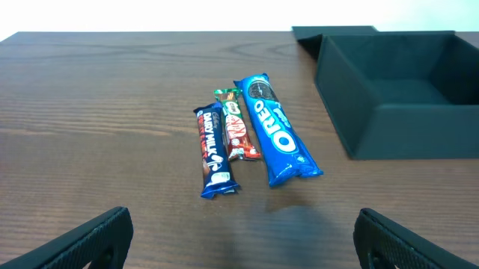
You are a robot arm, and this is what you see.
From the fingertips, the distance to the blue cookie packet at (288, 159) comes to 166 millimetres.
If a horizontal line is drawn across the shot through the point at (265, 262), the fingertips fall above it.
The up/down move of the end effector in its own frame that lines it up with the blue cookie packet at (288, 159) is 62 millimetres down.
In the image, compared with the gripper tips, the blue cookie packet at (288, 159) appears higher.
